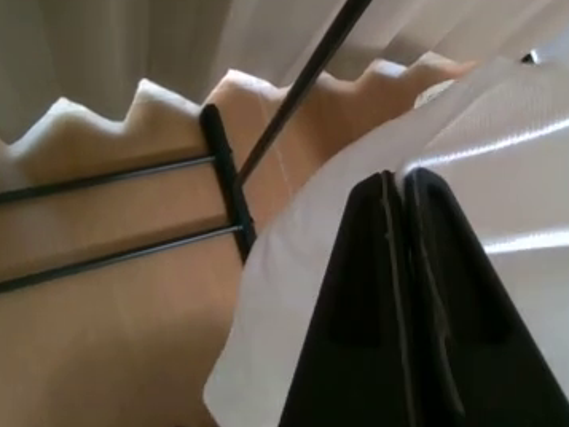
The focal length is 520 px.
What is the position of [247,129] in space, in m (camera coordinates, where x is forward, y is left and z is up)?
(1.255, 0.082, 0.199)

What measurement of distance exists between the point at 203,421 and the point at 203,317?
0.651 feet

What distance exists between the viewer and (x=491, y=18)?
4.014ft

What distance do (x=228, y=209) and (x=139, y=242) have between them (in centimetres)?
19.8

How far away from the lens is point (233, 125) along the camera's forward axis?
124.7 cm

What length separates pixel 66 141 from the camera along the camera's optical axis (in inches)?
44.83

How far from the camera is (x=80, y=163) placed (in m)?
1.131

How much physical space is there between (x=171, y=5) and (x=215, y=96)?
367 mm

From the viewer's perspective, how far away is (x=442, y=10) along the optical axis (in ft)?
3.690

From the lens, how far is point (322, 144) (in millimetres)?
1329

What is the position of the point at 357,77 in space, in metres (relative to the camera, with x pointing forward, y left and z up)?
(1.369, -0.196, 0.363)

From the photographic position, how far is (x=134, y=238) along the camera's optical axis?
111.3 cm

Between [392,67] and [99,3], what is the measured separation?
0.844 m

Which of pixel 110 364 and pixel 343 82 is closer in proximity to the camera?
pixel 110 364

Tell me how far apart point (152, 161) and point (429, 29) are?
2.321 ft

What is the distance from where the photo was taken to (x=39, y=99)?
103.8 cm

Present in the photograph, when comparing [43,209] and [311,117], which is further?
[311,117]

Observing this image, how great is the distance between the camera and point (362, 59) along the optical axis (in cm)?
127.2

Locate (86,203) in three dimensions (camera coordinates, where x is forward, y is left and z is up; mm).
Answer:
(1111, 391, 21)

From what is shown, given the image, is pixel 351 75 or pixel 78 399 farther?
pixel 351 75

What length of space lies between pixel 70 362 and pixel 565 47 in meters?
1.444
